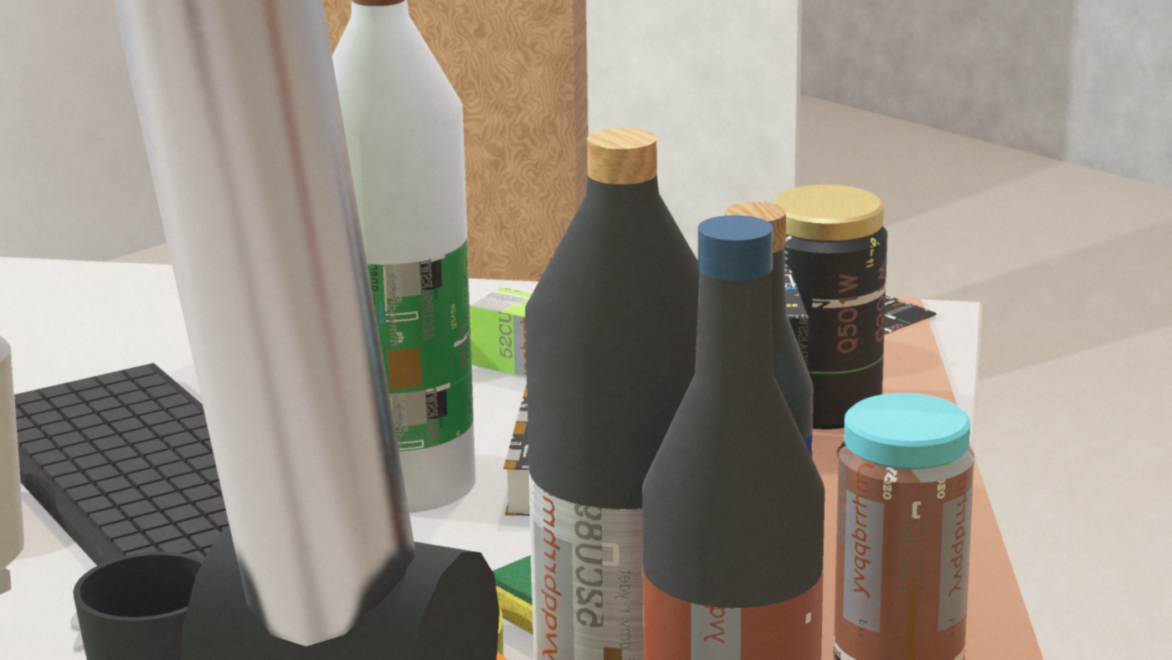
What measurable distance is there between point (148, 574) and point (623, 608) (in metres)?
0.225

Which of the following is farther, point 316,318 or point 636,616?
point 636,616

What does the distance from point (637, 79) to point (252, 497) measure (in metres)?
2.440

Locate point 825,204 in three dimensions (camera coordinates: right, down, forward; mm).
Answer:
(146, -76, 1490)

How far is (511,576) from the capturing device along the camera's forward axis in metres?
1.293

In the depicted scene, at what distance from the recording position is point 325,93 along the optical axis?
80.9cm

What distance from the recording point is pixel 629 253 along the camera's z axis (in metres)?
1.046

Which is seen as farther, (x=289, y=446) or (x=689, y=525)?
(x=689, y=525)

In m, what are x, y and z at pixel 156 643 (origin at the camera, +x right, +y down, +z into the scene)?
(-0.190, 0.139, 1.083)

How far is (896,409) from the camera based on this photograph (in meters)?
1.202

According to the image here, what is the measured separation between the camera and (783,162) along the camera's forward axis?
3.290m

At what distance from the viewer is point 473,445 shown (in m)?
1.450

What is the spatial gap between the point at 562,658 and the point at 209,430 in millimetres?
287

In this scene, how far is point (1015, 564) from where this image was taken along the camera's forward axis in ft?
10.063

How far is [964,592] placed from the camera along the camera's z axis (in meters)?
1.213

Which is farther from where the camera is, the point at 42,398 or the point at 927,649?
the point at 42,398

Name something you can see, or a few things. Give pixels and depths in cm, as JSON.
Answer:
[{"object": "jar", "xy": [839, 292], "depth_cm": 147.9}]

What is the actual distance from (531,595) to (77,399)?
1.342 feet
